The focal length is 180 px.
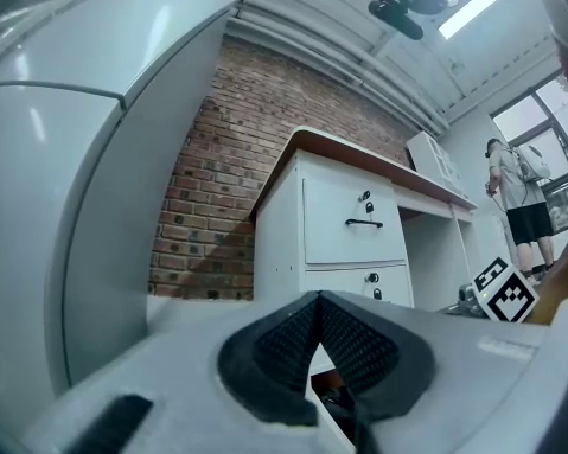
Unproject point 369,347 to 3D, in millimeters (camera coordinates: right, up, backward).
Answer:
(34, -52, -63)

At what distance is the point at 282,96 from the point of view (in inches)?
45.88

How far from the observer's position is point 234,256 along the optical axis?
78.9 cm

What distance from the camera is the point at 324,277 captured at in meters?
0.323

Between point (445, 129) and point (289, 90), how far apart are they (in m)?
2.707

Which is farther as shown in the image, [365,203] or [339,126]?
[339,126]

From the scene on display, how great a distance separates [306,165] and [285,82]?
1365 millimetres

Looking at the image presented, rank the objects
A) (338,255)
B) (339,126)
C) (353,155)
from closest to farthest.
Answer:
(338,255) < (353,155) < (339,126)

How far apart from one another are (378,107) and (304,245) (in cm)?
247.1

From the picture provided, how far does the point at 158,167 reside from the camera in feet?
1.682

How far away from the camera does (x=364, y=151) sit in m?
0.376

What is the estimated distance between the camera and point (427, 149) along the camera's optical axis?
144.0cm

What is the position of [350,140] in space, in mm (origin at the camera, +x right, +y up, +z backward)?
(549, 731, -1328)

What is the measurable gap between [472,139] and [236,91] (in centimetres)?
330.9

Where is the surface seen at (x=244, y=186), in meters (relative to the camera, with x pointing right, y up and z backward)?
(-0.201, 0.201, -0.891)

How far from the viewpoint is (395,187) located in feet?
1.657

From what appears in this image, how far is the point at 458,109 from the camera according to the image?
1.726m

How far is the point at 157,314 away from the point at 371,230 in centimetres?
80.1

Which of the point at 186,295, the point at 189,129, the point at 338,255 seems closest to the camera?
the point at 338,255

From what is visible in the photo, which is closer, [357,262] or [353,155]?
[357,262]

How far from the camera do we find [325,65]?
148.9 cm

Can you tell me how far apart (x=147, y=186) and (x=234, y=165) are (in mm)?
501

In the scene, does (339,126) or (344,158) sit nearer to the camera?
(344,158)
